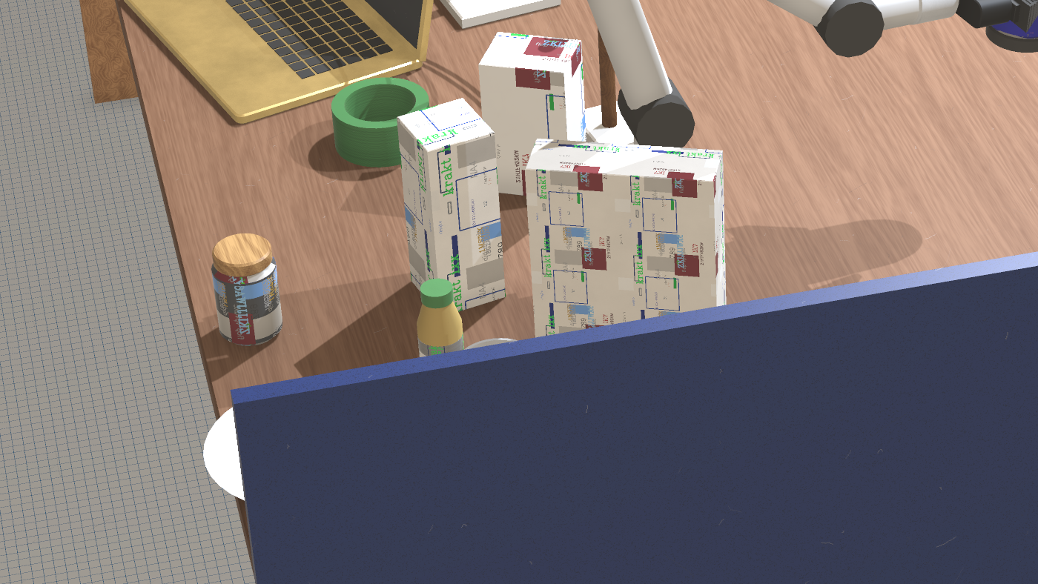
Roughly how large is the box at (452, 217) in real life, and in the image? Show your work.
Actual size ≈ 20.6 cm
Edge pixels: (443, 104), (461, 310)
Size in pixels = √((461 - 443)² + (310 - 104)²) = 207 px
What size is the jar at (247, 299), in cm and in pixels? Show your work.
Actual size ≈ 10.8 cm
Edge pixels: (239, 233), (253, 344)
Size in pixels = √((253 - 239)² + (344 - 233)²) = 112 px
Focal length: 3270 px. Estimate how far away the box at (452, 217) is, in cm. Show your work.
Depth = focal length · actual size / size in pixels = 3270 · 20.6 / 207 = 325.4 cm
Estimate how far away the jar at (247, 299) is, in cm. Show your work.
Depth = focal length · actual size / size in pixels = 3270 · 10.8 / 112 = 315.3 cm
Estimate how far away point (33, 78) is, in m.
4.97
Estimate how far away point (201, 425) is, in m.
4.22
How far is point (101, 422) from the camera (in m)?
4.24
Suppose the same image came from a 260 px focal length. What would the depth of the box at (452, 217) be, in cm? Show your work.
Depth = focal length · actual size / size in pixels = 260 · 20.6 / 207 = 25.9 cm
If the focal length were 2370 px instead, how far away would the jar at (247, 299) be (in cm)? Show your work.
Depth = focal length · actual size / size in pixels = 2370 · 10.8 / 112 = 228.5 cm
